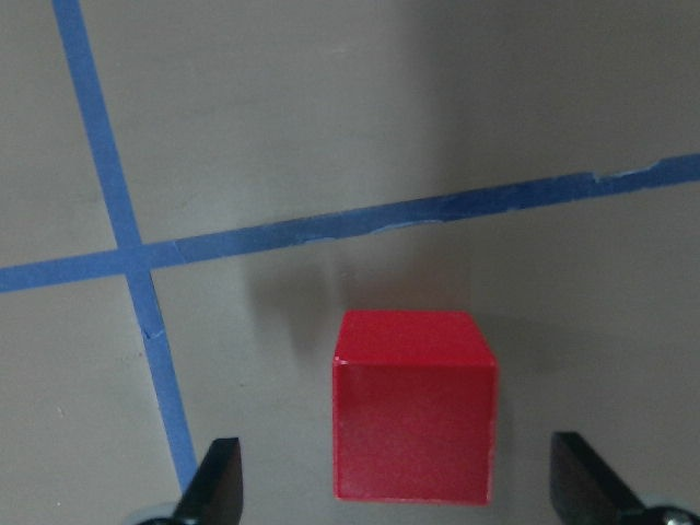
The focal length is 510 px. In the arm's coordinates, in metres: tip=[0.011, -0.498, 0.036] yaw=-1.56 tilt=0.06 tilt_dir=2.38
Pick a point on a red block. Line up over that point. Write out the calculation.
Red block: pixel (413, 372)
Going straight down, the gripper lands at: (392, 446)
Error right in the picture ≈ 0.006 m
Error up in the picture ≈ 0.027 m
Picture right, in the arm's axes = (cos(yaw), sin(yaw)) = (cos(-1.56), sin(-1.56)) = (0.011, -1.000)
Picture up, in the arm's axes = (-sin(yaw), cos(yaw)) = (1.000, 0.011)
Move = error right × picture right + error up × picture up = 0.006 × (0.011, -1.000) + 0.027 × (1.000, 0.011) = (0.027, -0.006) m
Goal = tip + move = (0.011, -0.498) + (0.027, -0.006) = (0.038, -0.504) m
Length of the move = √(0.027² + (-0.006)²) = 0.028 m
Lined up before moving (within 0.02 m)? 0.028 ≥ 0.02, so no
